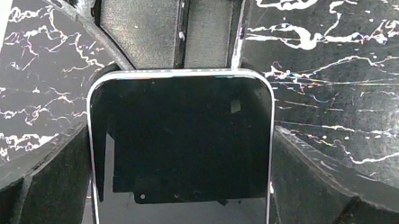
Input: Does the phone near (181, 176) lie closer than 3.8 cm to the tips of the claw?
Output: Yes.
